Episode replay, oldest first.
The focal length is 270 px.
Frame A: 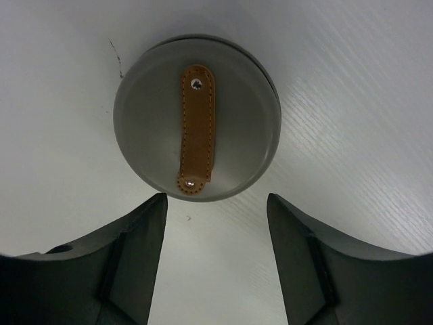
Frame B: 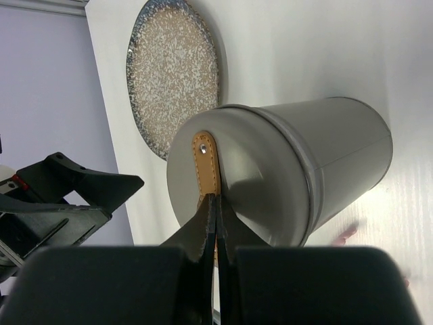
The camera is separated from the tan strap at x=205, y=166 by 0.142 m.
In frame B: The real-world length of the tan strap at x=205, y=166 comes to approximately 0.034 m.
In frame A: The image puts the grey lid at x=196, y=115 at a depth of 0.151 m.
